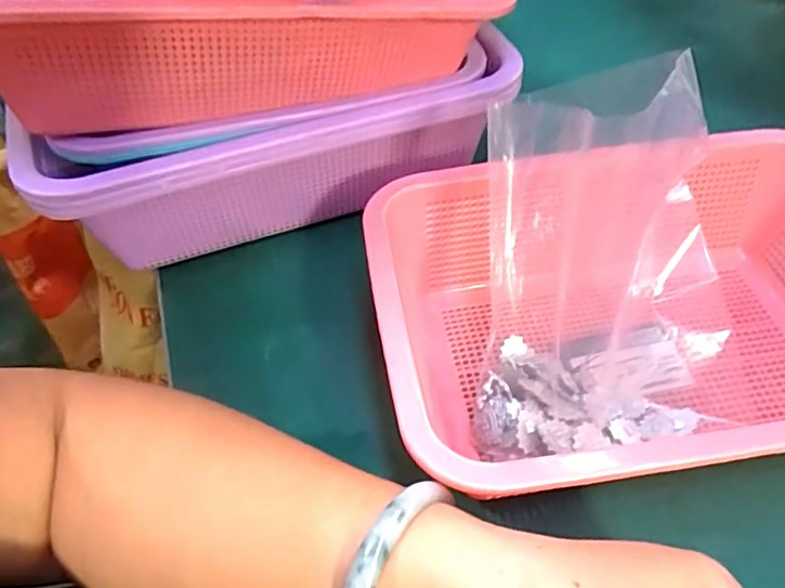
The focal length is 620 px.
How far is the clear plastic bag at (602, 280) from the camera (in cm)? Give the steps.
Opposite edges: (602, 70), (602, 451)
True span ≈ 19.2 cm
Apparent span = 451 - 70 = 381 px
Distance from the camera = focal length · true span / apparent span = 620 · 19.2 / 381 = 31.2 cm
